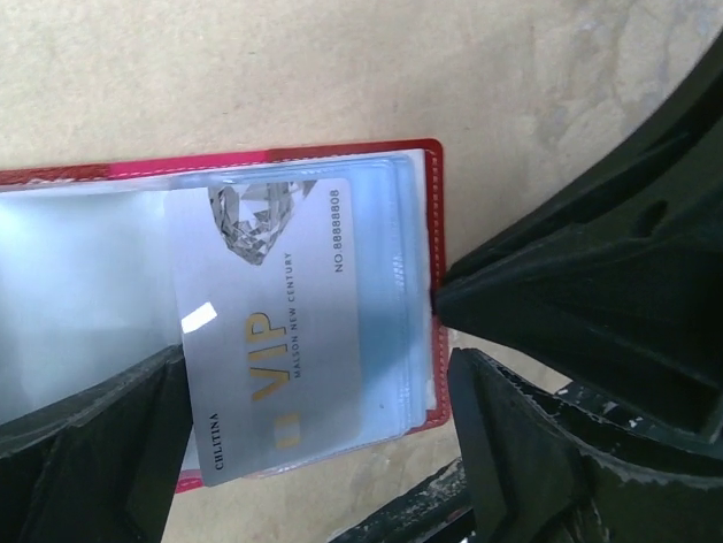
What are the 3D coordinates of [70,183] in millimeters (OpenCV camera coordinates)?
(-77, -23, 129)

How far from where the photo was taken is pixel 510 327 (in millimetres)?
149

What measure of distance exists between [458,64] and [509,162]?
0.039m

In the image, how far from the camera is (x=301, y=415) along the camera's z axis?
0.503 feet

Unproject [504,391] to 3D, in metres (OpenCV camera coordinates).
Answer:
(0.030, 0.026, 0.106)

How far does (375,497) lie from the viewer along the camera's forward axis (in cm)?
18.7

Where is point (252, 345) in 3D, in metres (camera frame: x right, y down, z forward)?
(-0.032, 0.021, 0.142)

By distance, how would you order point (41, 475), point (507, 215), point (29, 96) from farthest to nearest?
1. point (507, 215)
2. point (29, 96)
3. point (41, 475)

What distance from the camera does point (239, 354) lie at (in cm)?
14.1

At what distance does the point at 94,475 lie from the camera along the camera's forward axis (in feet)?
0.280

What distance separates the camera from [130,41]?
12.9cm

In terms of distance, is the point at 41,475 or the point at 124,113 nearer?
the point at 41,475

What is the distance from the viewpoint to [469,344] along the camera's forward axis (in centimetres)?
18.7

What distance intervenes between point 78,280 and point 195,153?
0.047 metres

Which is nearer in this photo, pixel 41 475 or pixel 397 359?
pixel 41 475

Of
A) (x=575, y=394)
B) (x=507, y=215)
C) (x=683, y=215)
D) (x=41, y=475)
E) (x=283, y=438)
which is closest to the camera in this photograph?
(x=41, y=475)

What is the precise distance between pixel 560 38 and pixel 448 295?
0.335ft

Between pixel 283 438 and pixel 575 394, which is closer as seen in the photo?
pixel 283 438

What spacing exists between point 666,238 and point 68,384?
148 millimetres

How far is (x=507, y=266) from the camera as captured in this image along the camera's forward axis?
5.39 inches

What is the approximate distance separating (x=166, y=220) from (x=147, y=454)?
59 millimetres

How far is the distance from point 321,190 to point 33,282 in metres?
0.080

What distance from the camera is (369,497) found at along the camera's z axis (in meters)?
0.186
